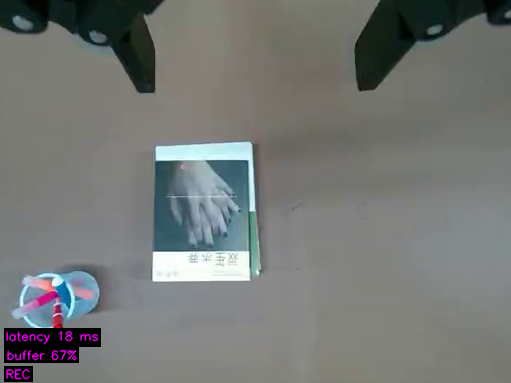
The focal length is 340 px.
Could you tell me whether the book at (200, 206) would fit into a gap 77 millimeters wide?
nope
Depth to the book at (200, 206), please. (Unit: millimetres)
about 599 millimeters
